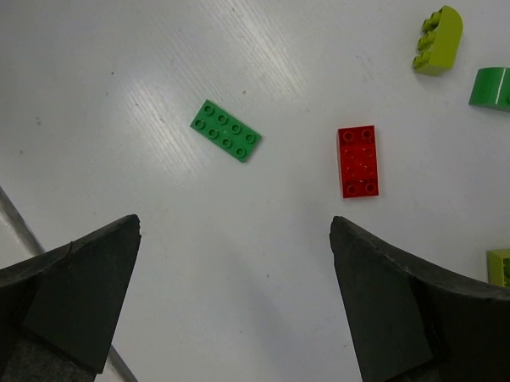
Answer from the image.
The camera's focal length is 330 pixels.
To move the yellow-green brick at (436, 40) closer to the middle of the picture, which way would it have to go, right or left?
Left.

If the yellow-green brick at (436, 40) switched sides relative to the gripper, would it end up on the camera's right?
No.

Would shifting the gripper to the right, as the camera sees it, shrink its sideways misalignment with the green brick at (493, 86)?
Yes.

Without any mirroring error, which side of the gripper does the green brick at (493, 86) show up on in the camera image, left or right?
Right.

